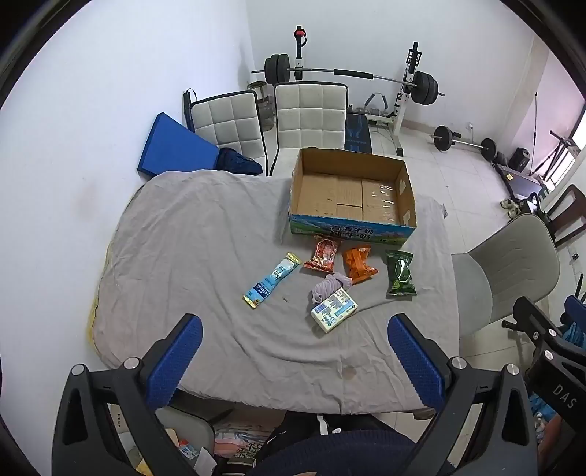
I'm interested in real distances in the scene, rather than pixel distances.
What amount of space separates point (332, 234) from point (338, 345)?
28.3 cm

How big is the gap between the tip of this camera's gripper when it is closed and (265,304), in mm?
414

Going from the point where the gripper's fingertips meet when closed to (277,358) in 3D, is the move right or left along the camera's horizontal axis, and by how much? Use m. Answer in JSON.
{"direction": "left", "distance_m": 0.039}

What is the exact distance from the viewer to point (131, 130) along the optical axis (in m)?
0.594

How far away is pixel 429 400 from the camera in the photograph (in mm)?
66

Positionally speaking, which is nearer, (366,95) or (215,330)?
(215,330)

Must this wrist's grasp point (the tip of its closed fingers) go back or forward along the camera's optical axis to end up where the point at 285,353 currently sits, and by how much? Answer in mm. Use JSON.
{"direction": "forward", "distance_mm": 338}

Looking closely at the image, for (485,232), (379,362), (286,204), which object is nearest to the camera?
(379,362)

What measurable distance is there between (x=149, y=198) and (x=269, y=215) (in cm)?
45.9

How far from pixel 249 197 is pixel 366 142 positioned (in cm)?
136.7

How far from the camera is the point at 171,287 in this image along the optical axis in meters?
0.543

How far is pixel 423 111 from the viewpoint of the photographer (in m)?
1.789

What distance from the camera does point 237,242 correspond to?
23.99 inches

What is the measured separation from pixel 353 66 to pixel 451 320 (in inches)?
83.98

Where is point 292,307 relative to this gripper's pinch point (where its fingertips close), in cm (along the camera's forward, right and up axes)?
(39.3, -0.5, -10.7)

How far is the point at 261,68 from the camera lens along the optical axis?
5.422 ft

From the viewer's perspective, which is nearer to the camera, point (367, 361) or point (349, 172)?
point (367, 361)

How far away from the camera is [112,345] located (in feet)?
1.474

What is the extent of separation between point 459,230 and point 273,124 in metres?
1.937

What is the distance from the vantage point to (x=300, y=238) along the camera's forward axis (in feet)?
2.001

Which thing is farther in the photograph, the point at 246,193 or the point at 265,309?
the point at 246,193

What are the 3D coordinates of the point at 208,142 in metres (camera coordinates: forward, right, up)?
(1.009, -0.443, 0.536)

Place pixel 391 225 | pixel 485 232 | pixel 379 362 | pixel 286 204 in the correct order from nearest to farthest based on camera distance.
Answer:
pixel 379 362 → pixel 391 225 → pixel 286 204 → pixel 485 232

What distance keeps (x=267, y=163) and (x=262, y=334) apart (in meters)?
0.996

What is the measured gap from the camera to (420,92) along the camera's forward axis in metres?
1.334

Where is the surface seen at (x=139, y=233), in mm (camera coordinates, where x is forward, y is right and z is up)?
(619, -516, 46)

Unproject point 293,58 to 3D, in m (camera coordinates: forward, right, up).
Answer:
(1.448, -0.014, 1.645)
